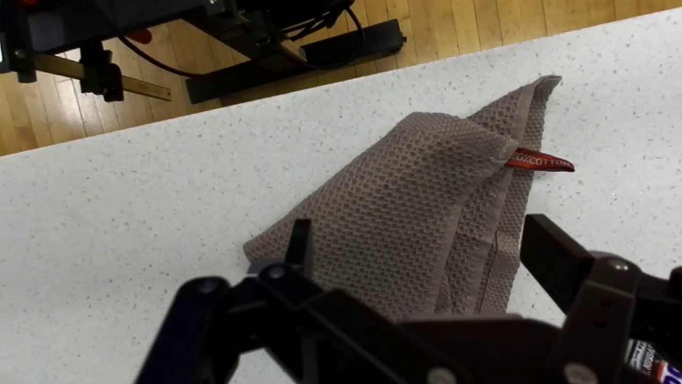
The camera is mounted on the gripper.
### Give the depth of the brown waffle-weave towel near (399, 213) relative to the camera. Answer in a sentence.
The photo places the brown waffle-weave towel near (399, 213) at a depth of 260 millimetres.

### Roughly how much farther back than the surface at (653, 360) is the surface at (164, 297)? Answer in a sentence.
Compared with the surface at (653, 360), the surface at (164, 297) is farther from the lens by 56 millimetres.

### Estimate depth: the surface at (61, 255). Answer in a sentence.
From the viewpoint of this photo, the surface at (61, 255) is 325 millimetres away.

### What's the distance from my viewpoint to the surface at (103, 141)? Answer in a sentence.
Along the camera's viewing axis, the surface at (103, 141) is 309 millimetres out.

### Which one is farther, camera-wise: the surface at (327, 243) or the surface at (607, 297)? Answer in a sentence.
Of the two, the surface at (327, 243) and the surface at (607, 297), the farther is the surface at (327, 243).

### Are the camera and the surface at (115, 236) less than 750 millimetres apart? Answer yes or no.
yes

